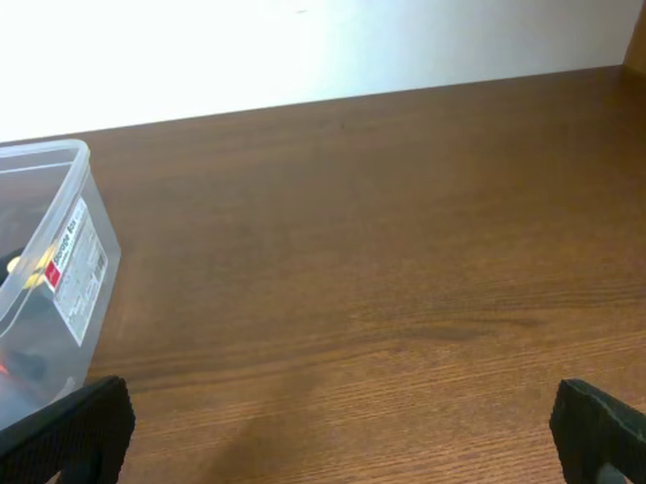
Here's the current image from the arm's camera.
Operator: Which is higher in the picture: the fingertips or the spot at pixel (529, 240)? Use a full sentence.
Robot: The spot at pixel (529, 240) is higher in the picture.
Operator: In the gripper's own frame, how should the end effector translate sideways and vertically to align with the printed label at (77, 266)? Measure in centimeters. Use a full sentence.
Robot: The in-plane displacement from the gripper axis to the printed label at (77, 266) amounts to 16.7 cm to the left and 5.7 cm down.
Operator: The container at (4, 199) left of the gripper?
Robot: Yes
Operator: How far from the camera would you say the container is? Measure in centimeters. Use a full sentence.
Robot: Along the camera's viewing axis, the container is 33.1 cm out.
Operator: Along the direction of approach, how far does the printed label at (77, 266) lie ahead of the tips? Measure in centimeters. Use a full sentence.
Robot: The fingertips would draw even with the printed label at (77, 266) after a forward move of 16.8 cm.
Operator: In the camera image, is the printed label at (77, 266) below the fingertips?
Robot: No.
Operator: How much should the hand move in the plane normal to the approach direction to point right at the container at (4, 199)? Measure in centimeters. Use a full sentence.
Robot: To center the container at (4, 199) on the tool axis, the gripper moves 25.9 cm to the left and 3.8 cm down.
